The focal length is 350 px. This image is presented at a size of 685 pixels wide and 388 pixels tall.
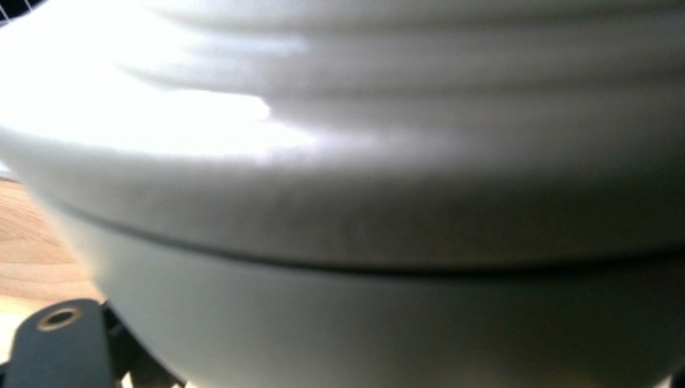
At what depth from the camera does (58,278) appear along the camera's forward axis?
22.7 centimetres

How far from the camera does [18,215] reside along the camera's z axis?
280mm

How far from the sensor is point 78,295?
216mm

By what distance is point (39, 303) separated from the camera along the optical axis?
0.21 m

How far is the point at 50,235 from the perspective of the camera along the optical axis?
26.0 centimetres
